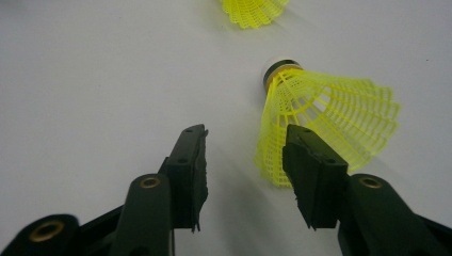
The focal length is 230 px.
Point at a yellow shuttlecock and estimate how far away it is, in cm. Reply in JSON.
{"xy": [252, 13], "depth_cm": 20.3}
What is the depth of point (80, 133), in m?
0.14
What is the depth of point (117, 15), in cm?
20.2
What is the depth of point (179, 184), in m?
0.07
